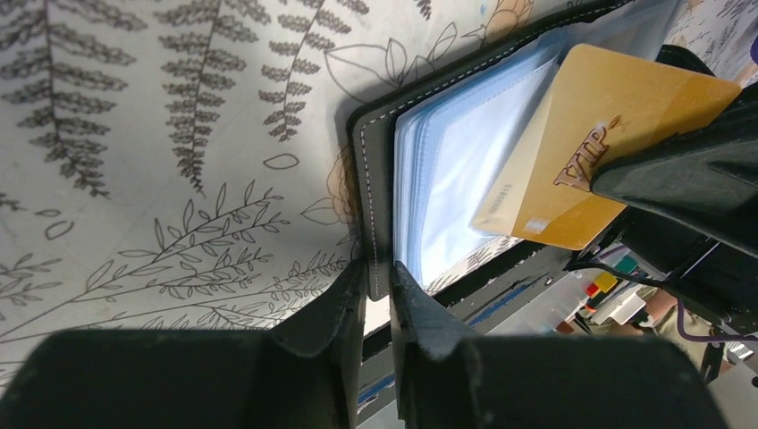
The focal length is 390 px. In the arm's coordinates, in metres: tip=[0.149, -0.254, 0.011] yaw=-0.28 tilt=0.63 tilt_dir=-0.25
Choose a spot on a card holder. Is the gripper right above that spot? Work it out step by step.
Card holder: pixel (372, 121)
Spot straight below the gripper: (375, 266)
Gap right in the picture ≈ 0.001 m
Gap up in the picture ≈ 0.067 m
Picture right, in the arm's axes = (cos(yaw), sin(yaw)) = (cos(-0.28), sin(-0.28)) = (0.961, -0.276)
Picture up, in the arm's axes = (-sin(yaw), cos(yaw)) = (0.276, 0.961)
Move = gap right × picture right + gap up × picture up = 0.001 × (0.961, -0.276) + 0.067 × (0.276, 0.961) = (0.019, 0.064) m
Goal = tip + move = (0.149, -0.254) + (0.019, 0.064) = (0.168, -0.190) m
Length of the move = √(0.019² + 0.064²) = 0.067 m
Lined up (within 0.02 m)? 0.067 ≥ 0.02, so no
